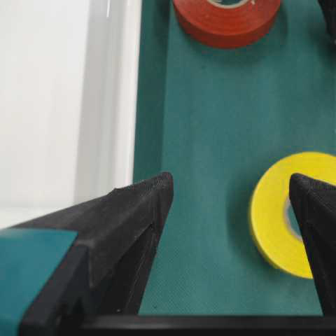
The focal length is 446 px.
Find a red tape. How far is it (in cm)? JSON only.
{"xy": [227, 21], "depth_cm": 28.5}
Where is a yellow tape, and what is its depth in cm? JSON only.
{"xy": [269, 211], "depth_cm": 25.8}
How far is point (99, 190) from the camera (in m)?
0.27
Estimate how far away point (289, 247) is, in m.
0.26
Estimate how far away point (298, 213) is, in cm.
15.5
